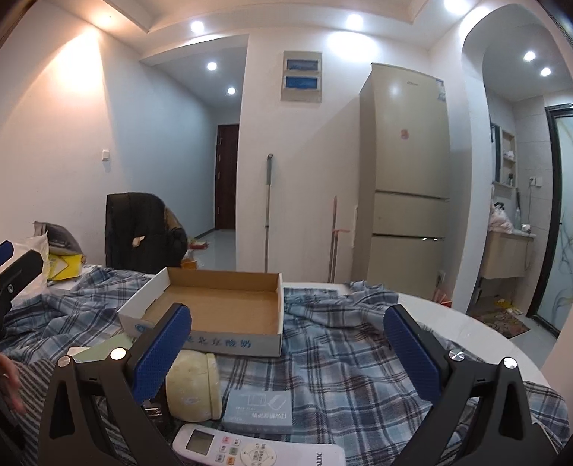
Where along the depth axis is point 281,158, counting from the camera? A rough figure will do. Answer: 1.7 metres
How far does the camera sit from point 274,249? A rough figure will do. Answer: 1.8 metres
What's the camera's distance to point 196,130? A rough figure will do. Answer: 3.3 metres
